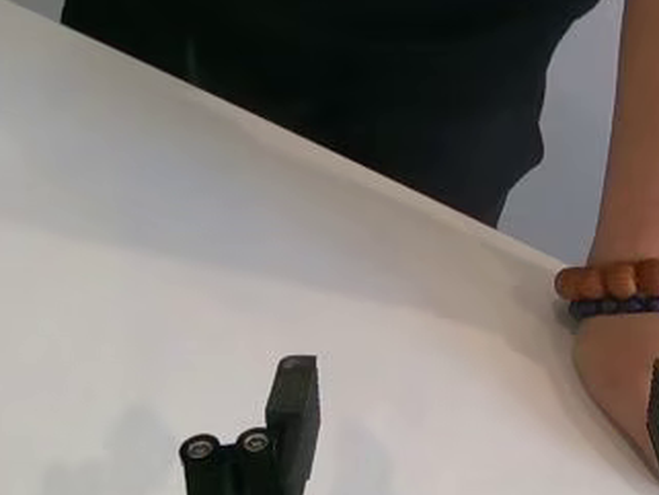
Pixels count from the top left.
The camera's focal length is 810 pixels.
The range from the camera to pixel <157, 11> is 50.5 cm.
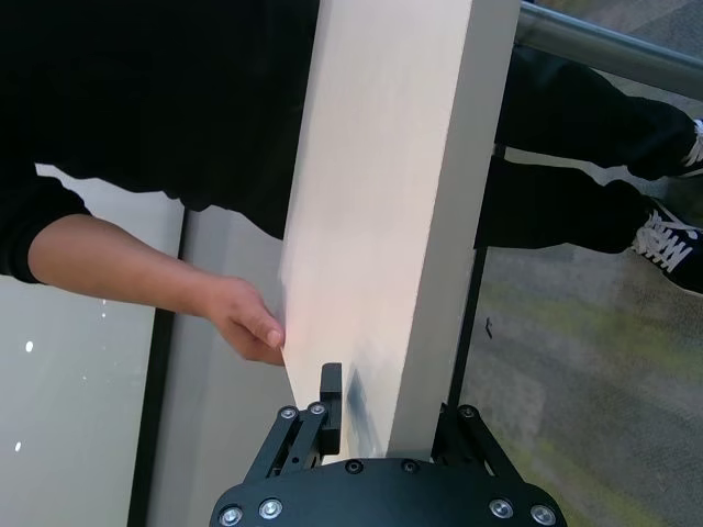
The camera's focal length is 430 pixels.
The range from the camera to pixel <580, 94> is 67.8 cm.
